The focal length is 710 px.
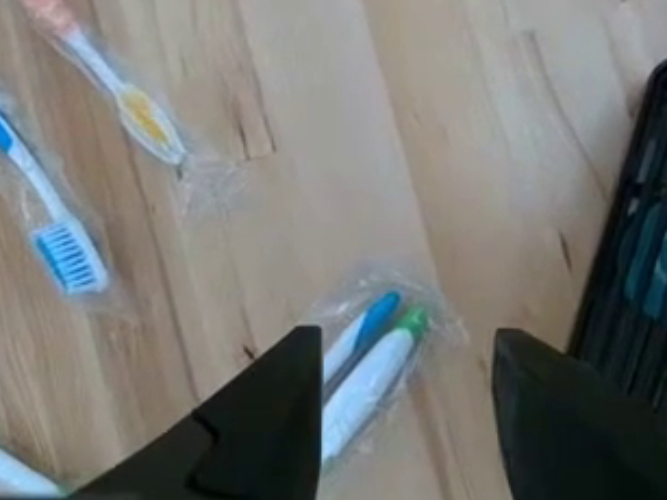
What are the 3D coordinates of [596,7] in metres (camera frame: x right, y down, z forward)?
(0.090, -0.083, 0.237)

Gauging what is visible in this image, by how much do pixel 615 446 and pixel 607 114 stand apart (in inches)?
7.60

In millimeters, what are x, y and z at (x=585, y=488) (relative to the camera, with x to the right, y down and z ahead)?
(26, 25, 73)

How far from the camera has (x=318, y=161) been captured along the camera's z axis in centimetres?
25.3

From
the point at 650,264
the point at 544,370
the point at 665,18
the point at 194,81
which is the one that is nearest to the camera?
the point at 544,370

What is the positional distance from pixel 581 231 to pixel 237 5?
0.146m

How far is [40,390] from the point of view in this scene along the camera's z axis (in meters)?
0.272

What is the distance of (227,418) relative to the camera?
0.075 m

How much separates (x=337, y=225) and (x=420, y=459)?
0.288 feet

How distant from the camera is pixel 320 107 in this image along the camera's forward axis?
9.95 inches

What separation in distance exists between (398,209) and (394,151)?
0.021 m

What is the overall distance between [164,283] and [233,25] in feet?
0.323

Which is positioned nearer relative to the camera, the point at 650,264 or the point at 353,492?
the point at 650,264

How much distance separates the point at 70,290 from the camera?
263 millimetres

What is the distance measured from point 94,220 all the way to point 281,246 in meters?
0.073

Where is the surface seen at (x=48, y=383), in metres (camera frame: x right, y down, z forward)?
(-0.109, 0.051, 0.272)

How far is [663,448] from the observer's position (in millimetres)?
67

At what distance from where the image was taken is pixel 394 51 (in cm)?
24.8

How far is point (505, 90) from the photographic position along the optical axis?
243mm

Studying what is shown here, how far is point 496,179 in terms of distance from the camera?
244mm

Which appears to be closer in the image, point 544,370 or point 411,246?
point 544,370

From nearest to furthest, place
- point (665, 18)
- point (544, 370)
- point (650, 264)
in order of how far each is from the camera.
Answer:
point (544, 370), point (650, 264), point (665, 18)

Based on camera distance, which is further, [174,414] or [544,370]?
[174,414]
